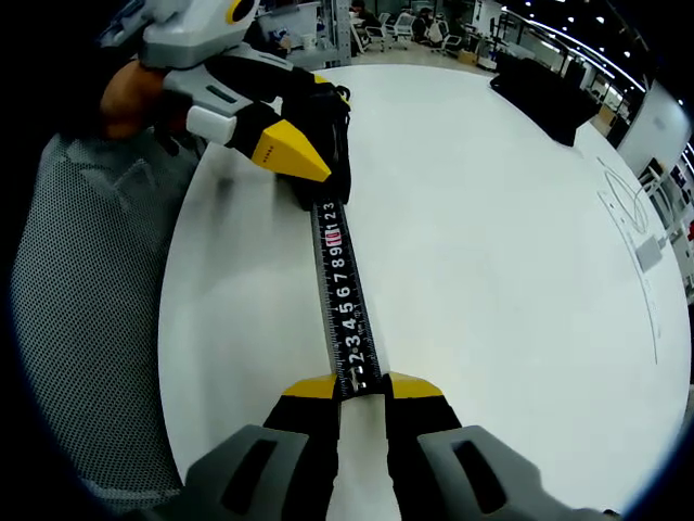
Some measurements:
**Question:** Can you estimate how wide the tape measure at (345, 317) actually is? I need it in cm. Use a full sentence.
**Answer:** The span of the tape measure at (345, 317) from edge to edge is 2.6 centimetres.

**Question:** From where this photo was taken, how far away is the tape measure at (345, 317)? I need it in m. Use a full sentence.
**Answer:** Measured from the camera, the tape measure at (345, 317) is 0.129 metres away.

